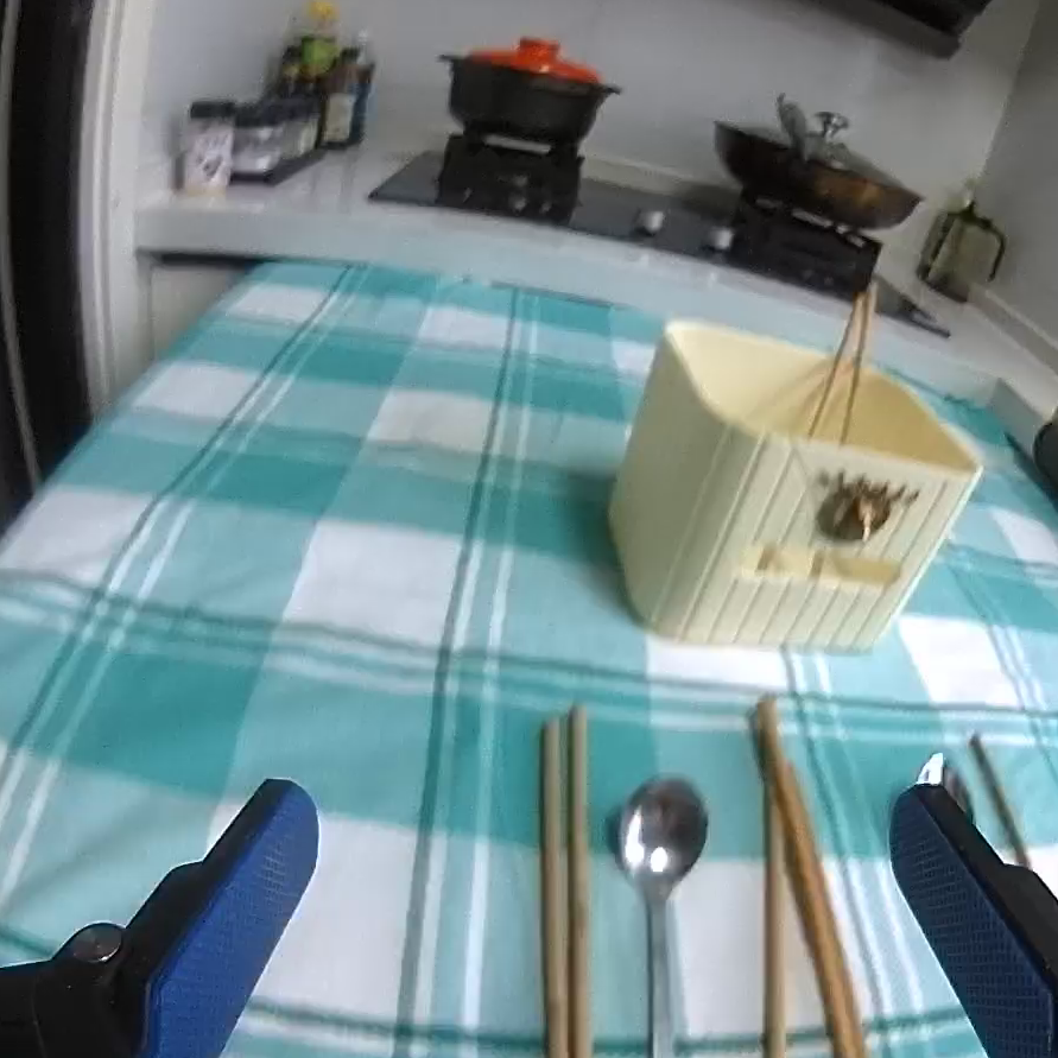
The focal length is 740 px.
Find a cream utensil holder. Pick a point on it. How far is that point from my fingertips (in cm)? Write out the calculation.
Where the fingertips would meet: at (597, 775), depth ~ 13.1 cm
Cream utensil holder: at (791, 500), depth ~ 31.9 cm
Forward = object depth - fingertip depth = 31.9 - 13.1 = 18.8 cm
Right of the fingertips ~ 8.6 cm
Down from the fingertips ~ -7.2 cm
Total distance = sqrt(forward**2 + right**2 + down**2) = sqrt(18.8**2 + 8.6**2 + (-7.2)**2) = 21.9 cm
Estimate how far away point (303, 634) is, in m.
0.314
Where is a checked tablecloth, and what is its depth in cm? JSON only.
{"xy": [322, 559], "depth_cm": 35.3}
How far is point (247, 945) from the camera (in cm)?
8.4
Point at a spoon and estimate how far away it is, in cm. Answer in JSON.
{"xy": [663, 939], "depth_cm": 24.5}
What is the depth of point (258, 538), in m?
0.351
